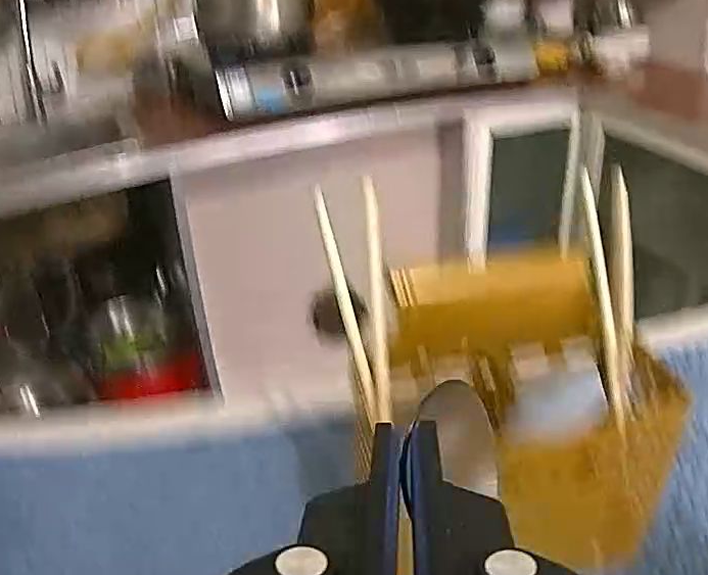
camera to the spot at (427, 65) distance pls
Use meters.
I'd say 1.190 meters.
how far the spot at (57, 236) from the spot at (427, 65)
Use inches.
Somewhere around 30.3 inches.
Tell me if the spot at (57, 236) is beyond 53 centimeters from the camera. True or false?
True
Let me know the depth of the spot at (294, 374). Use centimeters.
About 137.6 centimeters from the camera.
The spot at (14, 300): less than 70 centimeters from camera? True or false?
False
